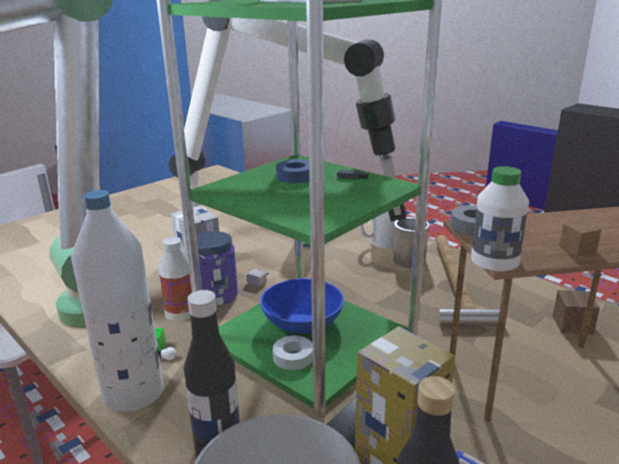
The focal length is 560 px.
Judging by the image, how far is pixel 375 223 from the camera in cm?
124.3

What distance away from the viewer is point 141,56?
78.29 inches

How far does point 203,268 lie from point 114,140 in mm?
1553

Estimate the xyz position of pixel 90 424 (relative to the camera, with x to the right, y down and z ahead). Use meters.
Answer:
(-0.311, 0.274, 0.800)

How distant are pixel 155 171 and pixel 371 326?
1470 millimetres

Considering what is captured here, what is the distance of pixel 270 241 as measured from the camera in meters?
1.293

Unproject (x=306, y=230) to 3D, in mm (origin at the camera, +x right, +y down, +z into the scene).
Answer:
(-4, -1, 695)

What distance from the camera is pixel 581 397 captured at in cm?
80.4

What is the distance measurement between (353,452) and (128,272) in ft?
1.161

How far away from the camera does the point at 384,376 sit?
1.847 feet

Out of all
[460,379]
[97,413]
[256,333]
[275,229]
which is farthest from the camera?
[256,333]

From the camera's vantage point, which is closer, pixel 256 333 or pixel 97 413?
pixel 97 413

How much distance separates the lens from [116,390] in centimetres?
77.9

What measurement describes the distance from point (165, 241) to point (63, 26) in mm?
366

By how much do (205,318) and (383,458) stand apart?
0.804 feet

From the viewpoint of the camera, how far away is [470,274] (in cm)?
113.6

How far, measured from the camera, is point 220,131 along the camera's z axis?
2.364 m

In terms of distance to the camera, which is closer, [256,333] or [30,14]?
[30,14]

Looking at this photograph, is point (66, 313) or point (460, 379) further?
point (66, 313)

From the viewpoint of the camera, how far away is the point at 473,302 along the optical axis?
3.284ft

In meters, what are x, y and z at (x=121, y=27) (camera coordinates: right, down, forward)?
(-0.680, -0.739, 2.033)

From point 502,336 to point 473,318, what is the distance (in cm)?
25.7

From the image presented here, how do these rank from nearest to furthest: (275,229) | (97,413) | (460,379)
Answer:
(275,229) → (97,413) → (460,379)
